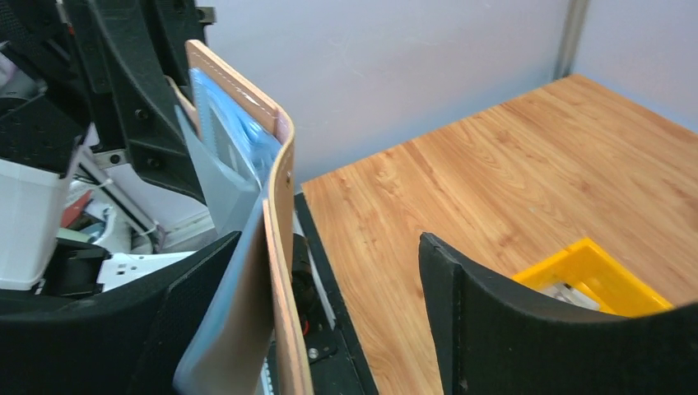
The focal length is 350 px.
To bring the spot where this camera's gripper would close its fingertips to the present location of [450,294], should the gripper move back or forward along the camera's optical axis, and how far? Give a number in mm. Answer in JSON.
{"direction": "back", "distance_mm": 41}

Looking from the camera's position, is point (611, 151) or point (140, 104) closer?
point (140, 104)

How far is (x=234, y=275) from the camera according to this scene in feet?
0.299

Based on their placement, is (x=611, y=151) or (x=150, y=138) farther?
(x=611, y=151)

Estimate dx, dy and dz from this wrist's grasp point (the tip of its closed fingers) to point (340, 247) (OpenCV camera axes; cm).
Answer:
(-0.4, 7.4, 49.1)

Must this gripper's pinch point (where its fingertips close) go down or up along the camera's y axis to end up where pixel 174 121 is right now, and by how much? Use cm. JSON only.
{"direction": "up", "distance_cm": 5.7}

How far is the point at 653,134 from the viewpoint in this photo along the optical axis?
65.3 centimetres

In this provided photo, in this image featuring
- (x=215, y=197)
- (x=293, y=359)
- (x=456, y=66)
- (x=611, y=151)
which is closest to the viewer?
(x=293, y=359)

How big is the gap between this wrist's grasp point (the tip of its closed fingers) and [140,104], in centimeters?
13.7

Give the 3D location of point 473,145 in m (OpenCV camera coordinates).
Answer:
(0.268, -0.105, 0.739)

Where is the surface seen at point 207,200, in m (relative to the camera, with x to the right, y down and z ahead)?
(-0.067, 0.002, 0.172)

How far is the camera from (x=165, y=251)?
0.733 meters

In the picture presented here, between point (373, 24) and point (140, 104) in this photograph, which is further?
point (373, 24)

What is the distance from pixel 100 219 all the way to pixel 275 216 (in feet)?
2.528

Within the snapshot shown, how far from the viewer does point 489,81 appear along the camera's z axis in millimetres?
807

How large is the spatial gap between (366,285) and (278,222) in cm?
49.6

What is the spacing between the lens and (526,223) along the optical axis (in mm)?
587

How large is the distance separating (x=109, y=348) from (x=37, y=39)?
260mm

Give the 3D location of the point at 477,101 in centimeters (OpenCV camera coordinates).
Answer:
(31.2, -22.1, 83.3)

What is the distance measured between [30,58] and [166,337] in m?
0.261

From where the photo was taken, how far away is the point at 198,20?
7.84 inches

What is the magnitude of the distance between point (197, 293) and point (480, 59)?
806mm

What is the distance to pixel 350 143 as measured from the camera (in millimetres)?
789

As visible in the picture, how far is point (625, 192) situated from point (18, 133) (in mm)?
782

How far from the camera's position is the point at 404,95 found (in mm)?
757

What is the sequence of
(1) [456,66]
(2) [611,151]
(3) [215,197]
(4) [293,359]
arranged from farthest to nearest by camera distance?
(1) [456,66], (2) [611,151], (3) [215,197], (4) [293,359]

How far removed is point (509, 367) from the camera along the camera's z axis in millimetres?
69
